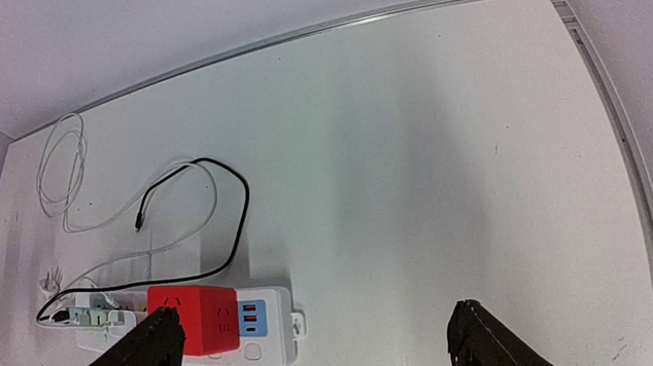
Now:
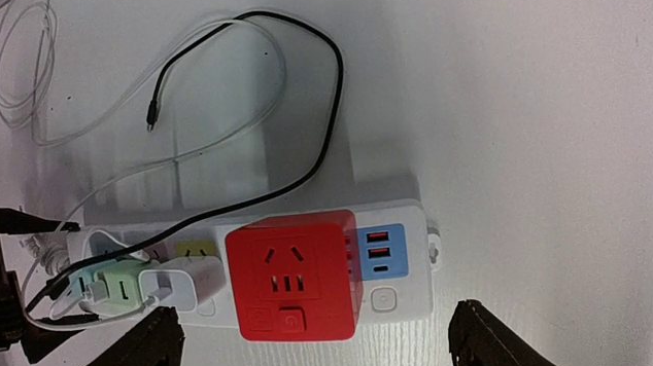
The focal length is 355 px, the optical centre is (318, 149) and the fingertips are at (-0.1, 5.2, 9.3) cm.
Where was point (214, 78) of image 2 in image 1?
[176, 201]
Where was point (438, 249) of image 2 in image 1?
[300, 324]
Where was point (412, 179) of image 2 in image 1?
[287, 275]
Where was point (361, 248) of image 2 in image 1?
[239, 314]
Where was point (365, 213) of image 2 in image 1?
[243, 291]
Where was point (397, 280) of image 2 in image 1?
[261, 338]
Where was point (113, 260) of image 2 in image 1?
[97, 304]
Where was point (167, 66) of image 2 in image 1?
[150, 189]
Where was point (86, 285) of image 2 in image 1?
[78, 316]
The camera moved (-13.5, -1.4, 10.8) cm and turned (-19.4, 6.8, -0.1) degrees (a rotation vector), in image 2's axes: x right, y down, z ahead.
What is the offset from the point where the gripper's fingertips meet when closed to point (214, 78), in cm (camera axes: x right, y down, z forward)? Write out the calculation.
In image 1: (176, 201)
Lens distortion: too large to triangulate
Depth ≈ 26.8 cm
Right of the camera ≈ -8.2 cm
Down from the camera ≈ -5.6 cm
Offset = (right, down, depth) - fingertips = (-8.2, -5.6, 26.8) - (-0.1, 5.2, 9.3) = (-8.1, -10.8, 17.5) cm
Between the fingers? no
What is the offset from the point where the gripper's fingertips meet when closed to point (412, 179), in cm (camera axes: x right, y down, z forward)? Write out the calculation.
In image 1: (287, 275)
Lens distortion: small
Without the rotation = (287, 275) rotated by (19.4, -6.8, 0.1) degrees = (246, 151)
Shift in x = 246 - 412 = -166 px
Pixels from centre = 246 - 318 = -72 px
Depth = (focal length · move right - pixels from centre · move ahead) / shift = (355 · (-13.5) - (-72) · 10.8) / (-166) = (-4792.5 - (-777.6)) / (-166) = -4014.9 / (-166) = 24.2 cm
Right of the camera ≈ 6.6 cm
Down from the camera ≈ 2.1 cm
Offset = (right, down, depth) - fingertips = (6.6, 2.1, 24.2) - (-0.1, 5.2, 9.3) = (6.7, -3.1, 14.9) cm
Between the fingers? no
